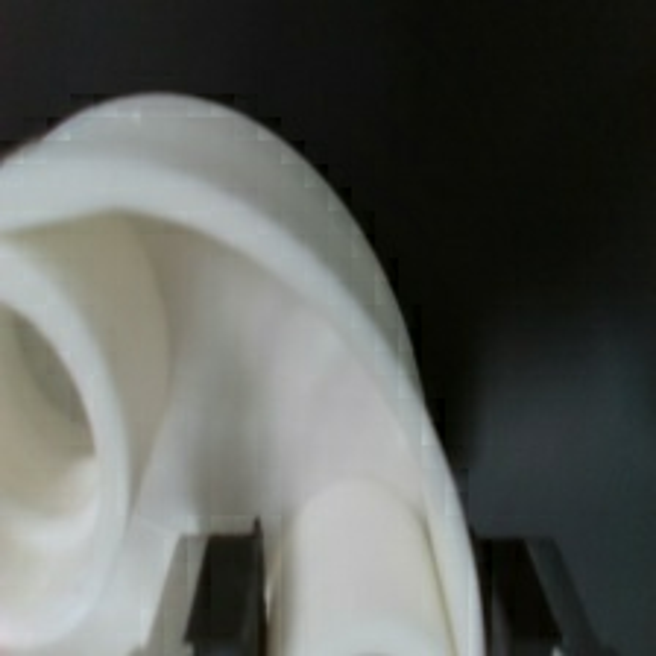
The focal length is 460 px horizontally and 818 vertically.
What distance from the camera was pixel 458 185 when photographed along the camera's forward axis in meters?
0.09

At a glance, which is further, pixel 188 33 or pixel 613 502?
pixel 613 502

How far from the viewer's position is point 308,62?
0.262ft

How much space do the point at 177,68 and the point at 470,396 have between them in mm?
65

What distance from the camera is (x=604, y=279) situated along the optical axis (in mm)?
90

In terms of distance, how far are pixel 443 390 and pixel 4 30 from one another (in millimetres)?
86

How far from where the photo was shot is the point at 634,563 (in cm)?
10.5

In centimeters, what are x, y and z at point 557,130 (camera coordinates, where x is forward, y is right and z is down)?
(8.4, 4.1, -2.0)

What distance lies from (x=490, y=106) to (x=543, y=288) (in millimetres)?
23

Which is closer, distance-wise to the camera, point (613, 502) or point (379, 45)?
point (379, 45)

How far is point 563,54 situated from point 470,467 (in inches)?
1.89

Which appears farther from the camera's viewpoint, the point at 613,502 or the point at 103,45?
the point at 613,502

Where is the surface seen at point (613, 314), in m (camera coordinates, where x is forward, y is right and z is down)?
(0.092, 0.056, -0.001)

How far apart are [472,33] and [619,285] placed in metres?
0.04

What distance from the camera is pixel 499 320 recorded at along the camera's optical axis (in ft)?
0.30

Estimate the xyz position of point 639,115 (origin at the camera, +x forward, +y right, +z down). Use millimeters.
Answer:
(84, 56, -21)

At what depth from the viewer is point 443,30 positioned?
8.0cm

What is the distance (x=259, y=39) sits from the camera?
3.10 inches

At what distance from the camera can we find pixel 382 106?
0.269 feet

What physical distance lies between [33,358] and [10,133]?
0.073 ft

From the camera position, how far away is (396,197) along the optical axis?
85mm
